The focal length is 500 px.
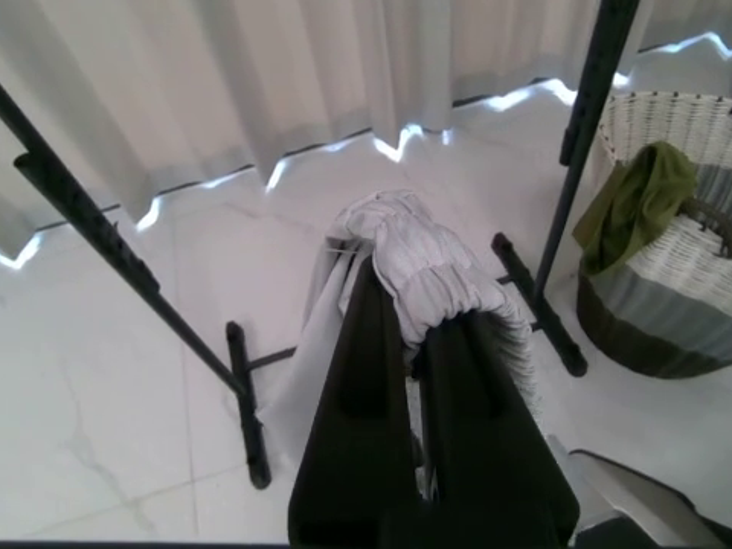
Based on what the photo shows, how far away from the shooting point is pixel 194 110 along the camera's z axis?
53.27 inches

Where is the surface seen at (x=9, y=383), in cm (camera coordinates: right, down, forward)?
(-90.4, 27.8, 123.5)

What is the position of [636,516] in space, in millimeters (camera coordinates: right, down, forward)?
(381, 339, 690)

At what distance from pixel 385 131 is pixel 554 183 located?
1.702 feet

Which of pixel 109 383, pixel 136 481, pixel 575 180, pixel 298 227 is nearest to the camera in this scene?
pixel 575 180

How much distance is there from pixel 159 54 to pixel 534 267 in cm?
106.9

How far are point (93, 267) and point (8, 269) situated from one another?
0.919 ft

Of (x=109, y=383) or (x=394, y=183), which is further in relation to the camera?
(x=394, y=183)

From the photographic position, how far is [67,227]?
1.52m

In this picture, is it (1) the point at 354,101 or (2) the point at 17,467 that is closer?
(2) the point at 17,467

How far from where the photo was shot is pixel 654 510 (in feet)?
2.27

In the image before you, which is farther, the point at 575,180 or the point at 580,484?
the point at 575,180

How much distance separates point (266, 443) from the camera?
1.05m

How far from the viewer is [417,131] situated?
1572 millimetres

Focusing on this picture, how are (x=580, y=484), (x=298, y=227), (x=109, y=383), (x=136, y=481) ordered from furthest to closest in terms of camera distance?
1. (x=298, y=227)
2. (x=109, y=383)
3. (x=136, y=481)
4. (x=580, y=484)

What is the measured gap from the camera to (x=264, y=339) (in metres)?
1.23

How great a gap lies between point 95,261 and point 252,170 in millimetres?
540

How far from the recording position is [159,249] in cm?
143.5

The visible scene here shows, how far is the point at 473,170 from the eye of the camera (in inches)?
57.55

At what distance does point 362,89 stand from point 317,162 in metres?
0.26

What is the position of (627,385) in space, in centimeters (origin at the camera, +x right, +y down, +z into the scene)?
(55.7, 23.5, 104.9)

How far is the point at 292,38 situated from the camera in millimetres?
1272

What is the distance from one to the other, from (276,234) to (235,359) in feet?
1.33
